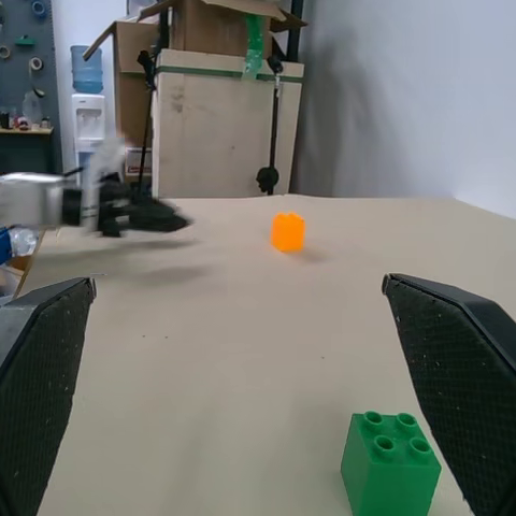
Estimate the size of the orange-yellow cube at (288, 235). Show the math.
Real size ≈ 4.7 cm
Edges: (288, 213), (288, 252)
Size in pixels = 252 - 213 = 39 px
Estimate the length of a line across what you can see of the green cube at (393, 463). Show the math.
Real size ≈ 4.6 cm
Edges: (342, 463), (439, 463)
Size in pixels = 439 - 342 = 97 px
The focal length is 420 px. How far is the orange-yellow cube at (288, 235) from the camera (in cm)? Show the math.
Depth = focal length * real size / size in pixels = 420 * 4.7 / 39 = 50.6 cm
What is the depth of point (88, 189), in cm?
43.8
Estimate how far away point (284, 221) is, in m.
0.51
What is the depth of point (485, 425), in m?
0.07
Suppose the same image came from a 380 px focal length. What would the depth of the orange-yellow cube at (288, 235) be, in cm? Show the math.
Depth = focal length * real size / size in pixels = 380 * 4.7 / 39 = 45.8 cm
